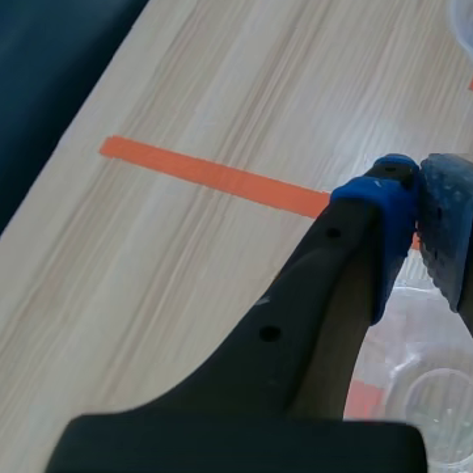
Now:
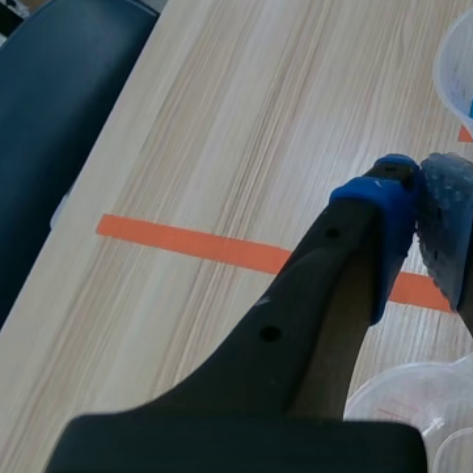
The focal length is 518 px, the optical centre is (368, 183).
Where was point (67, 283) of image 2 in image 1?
[67, 198]
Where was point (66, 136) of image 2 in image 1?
[80, 58]
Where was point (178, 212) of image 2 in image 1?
[182, 138]
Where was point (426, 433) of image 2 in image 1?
[400, 369]
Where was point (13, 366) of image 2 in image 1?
[9, 271]
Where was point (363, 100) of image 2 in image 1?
[378, 42]
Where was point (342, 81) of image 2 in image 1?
[359, 23]
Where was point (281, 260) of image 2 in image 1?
[277, 192]
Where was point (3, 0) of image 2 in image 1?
out of view
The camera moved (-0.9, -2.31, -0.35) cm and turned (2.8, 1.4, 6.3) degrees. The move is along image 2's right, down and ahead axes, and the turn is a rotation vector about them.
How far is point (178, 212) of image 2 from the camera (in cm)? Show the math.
Same point in image 1: (182, 138)
Lens distortion: small
Corrected for the turn = (182, 138) rotated by (-2.8, -1.4, -6.3) degrees = (166, 185)
Shift in y = 185 − 212 = -27 px
Pixels from centre = 185 − 183 = 2 px
Depth = (focal length × move down − pixels from centre × move ahead) ÷ shift = (518 × (-2.31) − 2 × (-0.35)) ÷ (-27) = (-1196.58 − (-0.7)) ÷ (-27) = -1195.88 ÷ (-27) = 44.3 cm
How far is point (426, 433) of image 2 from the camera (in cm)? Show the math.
Same point in image 1: (400, 369)
Lens distortion: small
Corrected for the turn = (400, 369) rotated by (-2.8, -1.4, -6.3) degrees = (410, 394)
Shift in y = 394 − 433 = -39 px
Pixels from centre = 394 − 183 = 211 px
Depth = (focal length × move down − pixels from centre × move ahead) ÷ shift = (518 × (-2.31) − 211 × (-0.35)) ÷ (-39) = (-1196.58 − (-73.85)) ÷ (-39) = -1122.73 ÷ (-39) = 28.8 cm
